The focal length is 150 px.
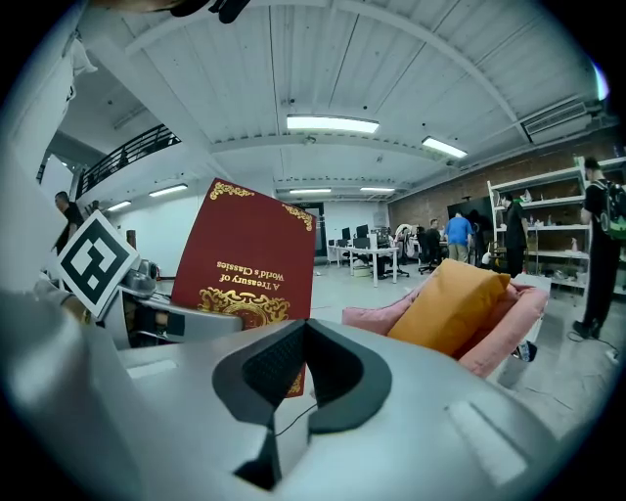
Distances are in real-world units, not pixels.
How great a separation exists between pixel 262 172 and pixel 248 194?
3.919m

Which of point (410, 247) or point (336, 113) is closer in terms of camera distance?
point (336, 113)

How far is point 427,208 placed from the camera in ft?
13.830

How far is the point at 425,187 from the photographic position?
3981mm

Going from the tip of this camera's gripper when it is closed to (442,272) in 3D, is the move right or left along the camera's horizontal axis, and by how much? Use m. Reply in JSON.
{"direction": "right", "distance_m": 0.592}

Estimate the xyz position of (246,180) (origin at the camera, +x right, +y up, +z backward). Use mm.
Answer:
(-1616, 1710, -3399)

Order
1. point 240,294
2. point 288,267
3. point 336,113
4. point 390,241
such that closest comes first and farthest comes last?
point 240,294 < point 288,267 < point 336,113 < point 390,241

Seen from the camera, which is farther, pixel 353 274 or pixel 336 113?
pixel 353 274

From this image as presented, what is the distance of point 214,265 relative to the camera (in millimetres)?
147

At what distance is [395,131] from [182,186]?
4.523 meters

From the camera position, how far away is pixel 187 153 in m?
2.022

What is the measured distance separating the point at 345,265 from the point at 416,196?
3.734 m

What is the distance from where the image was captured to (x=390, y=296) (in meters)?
2.252

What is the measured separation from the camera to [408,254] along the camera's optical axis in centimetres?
306.3

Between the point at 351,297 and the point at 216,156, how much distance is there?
3.642 metres

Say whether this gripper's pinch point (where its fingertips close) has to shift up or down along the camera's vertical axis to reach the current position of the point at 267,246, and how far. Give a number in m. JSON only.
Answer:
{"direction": "up", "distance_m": 0.055}

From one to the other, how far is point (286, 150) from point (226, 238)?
3.198 m

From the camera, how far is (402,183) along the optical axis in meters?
4.483

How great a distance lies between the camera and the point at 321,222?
17.051 ft

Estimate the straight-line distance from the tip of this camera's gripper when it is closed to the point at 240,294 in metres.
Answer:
0.084

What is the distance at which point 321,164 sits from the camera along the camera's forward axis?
334.1 cm

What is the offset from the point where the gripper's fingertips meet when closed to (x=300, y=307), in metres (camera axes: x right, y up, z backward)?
(-0.005, -0.022, -0.072)

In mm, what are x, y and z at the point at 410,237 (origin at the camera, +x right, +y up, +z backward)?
(2348, 249, -3097)

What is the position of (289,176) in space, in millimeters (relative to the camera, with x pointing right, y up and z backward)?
(-606, 1999, -3890)

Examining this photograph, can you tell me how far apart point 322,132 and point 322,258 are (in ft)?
12.824

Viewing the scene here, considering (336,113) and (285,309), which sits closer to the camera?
(285,309)

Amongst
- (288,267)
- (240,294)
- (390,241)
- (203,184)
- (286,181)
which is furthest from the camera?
(286,181)
